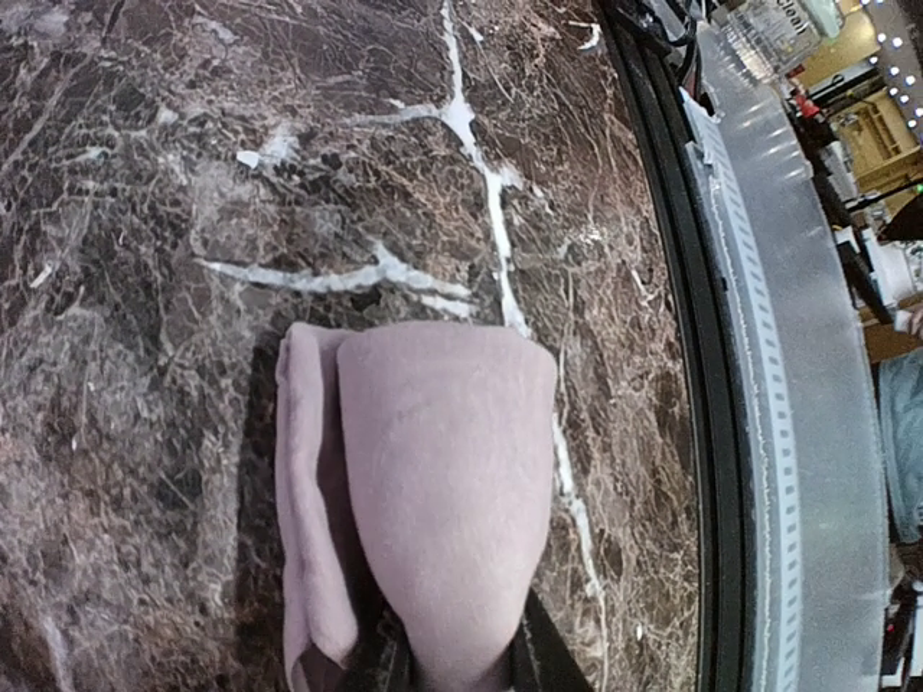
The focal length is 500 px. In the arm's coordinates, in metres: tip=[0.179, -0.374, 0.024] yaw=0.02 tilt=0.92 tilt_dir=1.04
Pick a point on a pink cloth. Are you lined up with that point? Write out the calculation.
Pink cloth: pixel (440, 417)
Going straight down, the gripper lands at: (423, 599)
Gap right in the image ≈ -0.016 m (measured in the arm's xy plane; from this camera angle, the point appears right of the landing spot)
Gap up in the image ≈ 0.037 m
Image right, in the arm's axes = (cos(yaw), sin(yaw)) = (cos(0.02), sin(0.02)) = (1.000, 0.020)
Image up, in the arm's axes = (-sin(yaw), cos(yaw)) = (-0.020, 1.000)
Move = gap right × image right + gap up × image up = -0.016 × (1.000, 0.020) + 0.037 × (-0.020, 1.000) = (-0.017, 0.037) m
Target = tip + move = (0.179, -0.374) + (-0.017, 0.037) = (0.162, -0.337) m
Length of the move = √((-0.017)² + 0.037²) = 0.041 m
Lined up (within 0.02 m)? 0.041 ≥ 0.02, so no
